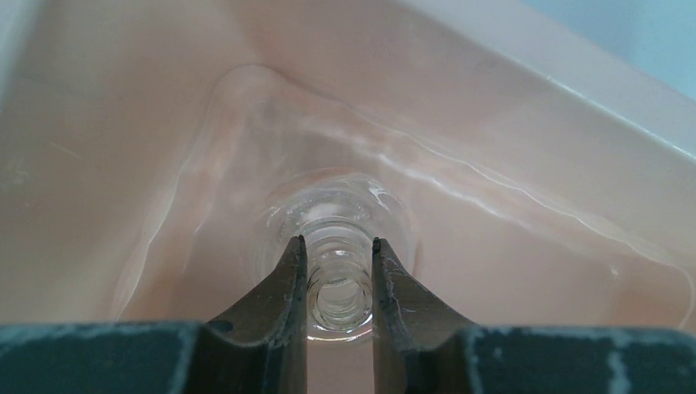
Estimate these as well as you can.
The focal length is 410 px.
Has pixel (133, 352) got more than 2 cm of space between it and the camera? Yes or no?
yes

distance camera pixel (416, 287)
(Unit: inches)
Roughly 3.8 in from the viewpoint.

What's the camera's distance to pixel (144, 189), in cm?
I'd say 20.6 cm.

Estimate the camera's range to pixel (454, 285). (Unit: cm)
I'd estimate 23.4 cm.

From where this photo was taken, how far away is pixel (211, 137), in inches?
Estimated at 8.3 in.

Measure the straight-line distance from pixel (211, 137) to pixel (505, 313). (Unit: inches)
About 7.6 in apart.

